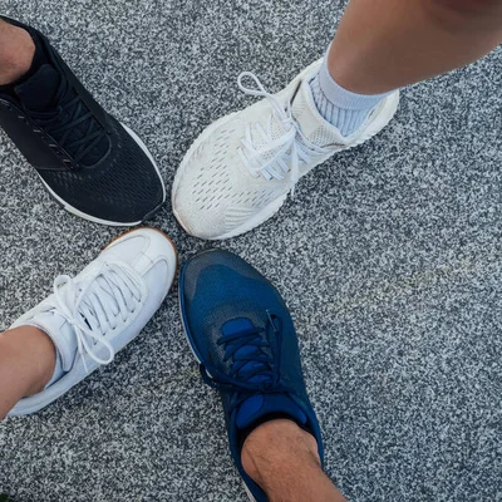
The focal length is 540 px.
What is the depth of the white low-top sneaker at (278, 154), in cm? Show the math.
Edge pixels: (208, 240), (398, 91)
Actual size across the view: about 35.3 cm
Apparent size = sqrt((398 - 208)^2 + (240 - 91)^2) = 241 px
Depth = focal length * actual size / apparent size = 540 * 35.3 / 241 = 79.1 cm
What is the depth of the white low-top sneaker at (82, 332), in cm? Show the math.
Edge pixels: (174, 247), (8, 413)
Actual size across the view: about 34.8 cm
Apparent size = sqrt((174 - 8)^2 + (413 - 247)^2) = 235 px
Depth = focal length * actual size / apparent size = 540 * 34.8 / 235 = 80.0 cm
